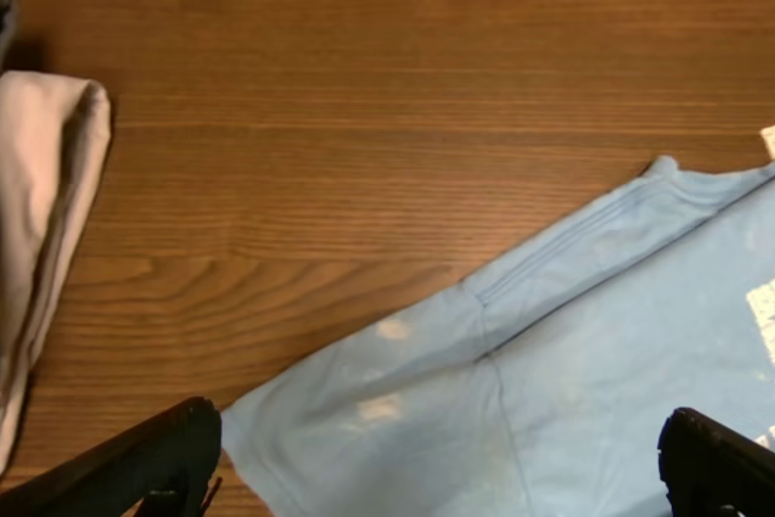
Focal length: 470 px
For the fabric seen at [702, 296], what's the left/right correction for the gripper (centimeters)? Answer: 16.8 right
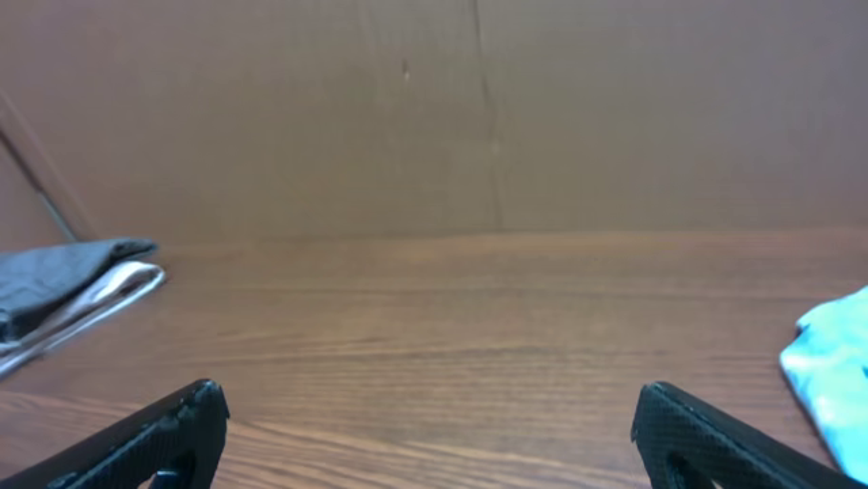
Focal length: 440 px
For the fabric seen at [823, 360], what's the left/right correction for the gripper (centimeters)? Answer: 27.9 right
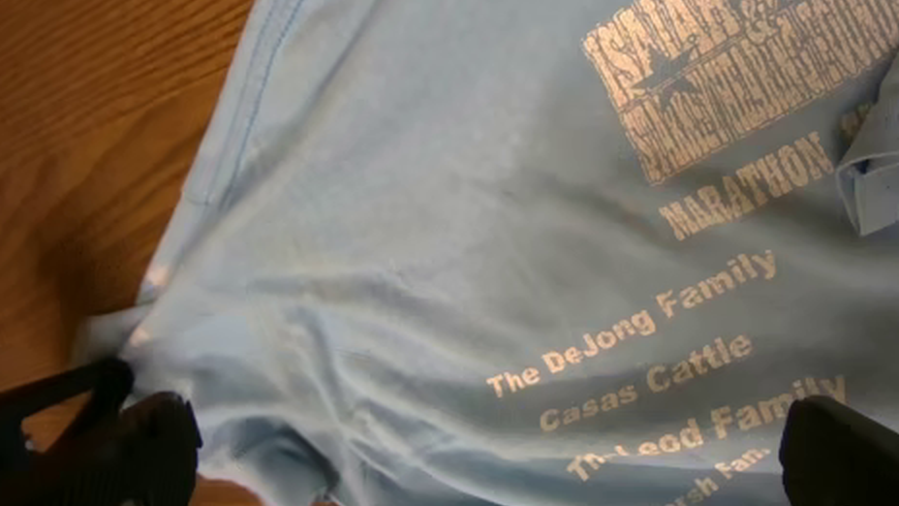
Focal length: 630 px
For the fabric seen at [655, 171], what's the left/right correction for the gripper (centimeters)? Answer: 5.0 right
